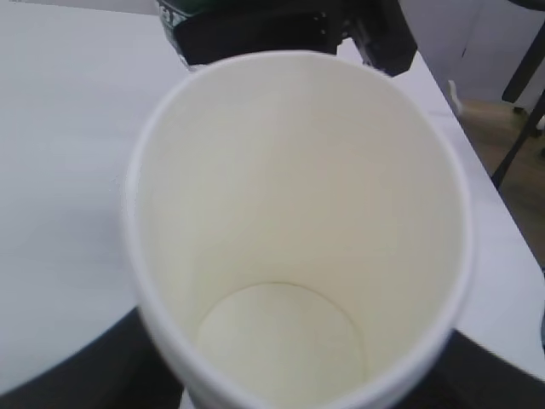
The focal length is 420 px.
1. Can you measure pixel (53, 109) to pixel (116, 129), in m? Leave out the unit.
0.058
2. If I'm looking through this camera, how far away is pixel (116, 129), in m? Leave out the unit.
0.328
3. What's the camera's distance to pixel (524, 328), in m? Leave out the unit.
0.221
4. Quick one: pixel (538, 89) nearer the lens than pixel (112, 250)?
No.
5. Need the closer of pixel (53, 109) and pixel (89, 297) to the camera.
pixel (89, 297)
